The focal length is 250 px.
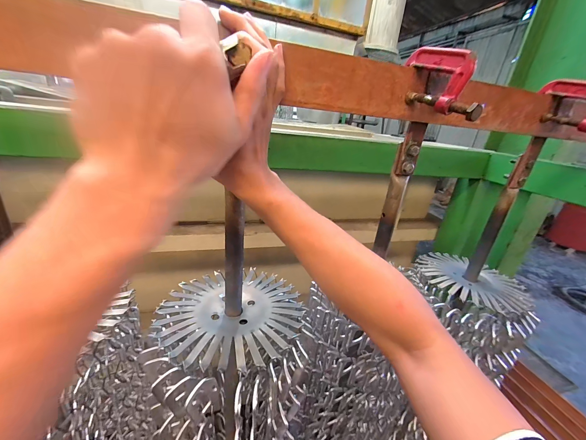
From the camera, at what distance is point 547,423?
1220mm

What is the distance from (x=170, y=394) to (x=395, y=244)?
2.532 feet

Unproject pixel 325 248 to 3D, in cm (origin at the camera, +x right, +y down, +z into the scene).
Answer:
(3.2, 2.8, 24.1)

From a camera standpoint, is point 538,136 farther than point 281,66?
Yes

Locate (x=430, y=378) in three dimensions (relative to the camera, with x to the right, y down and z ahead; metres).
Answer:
(0.117, 0.134, 0.208)

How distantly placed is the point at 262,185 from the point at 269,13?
1813 millimetres

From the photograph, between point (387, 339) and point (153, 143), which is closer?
point (153, 143)

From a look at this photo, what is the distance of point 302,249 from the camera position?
9.82 inches

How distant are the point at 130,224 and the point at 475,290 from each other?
587 millimetres

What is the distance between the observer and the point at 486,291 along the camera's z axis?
0.485 metres

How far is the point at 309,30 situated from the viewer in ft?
5.387

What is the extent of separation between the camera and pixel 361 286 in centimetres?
23.5

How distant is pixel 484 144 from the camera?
1.059 meters

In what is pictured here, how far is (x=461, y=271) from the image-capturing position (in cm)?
54.9

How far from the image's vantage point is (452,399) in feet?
0.641

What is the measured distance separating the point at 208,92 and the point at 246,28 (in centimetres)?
12.1

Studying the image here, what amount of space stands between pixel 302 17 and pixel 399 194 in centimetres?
171.6

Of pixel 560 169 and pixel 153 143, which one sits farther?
pixel 560 169

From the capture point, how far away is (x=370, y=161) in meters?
0.644

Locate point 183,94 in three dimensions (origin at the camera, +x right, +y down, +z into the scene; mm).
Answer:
(-60, -69, 136)

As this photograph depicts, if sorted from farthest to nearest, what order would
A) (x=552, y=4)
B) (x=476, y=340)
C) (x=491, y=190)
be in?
(x=552, y=4)
(x=491, y=190)
(x=476, y=340)

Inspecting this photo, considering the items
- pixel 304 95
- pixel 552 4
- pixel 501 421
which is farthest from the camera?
pixel 552 4

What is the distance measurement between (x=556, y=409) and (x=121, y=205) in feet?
6.748
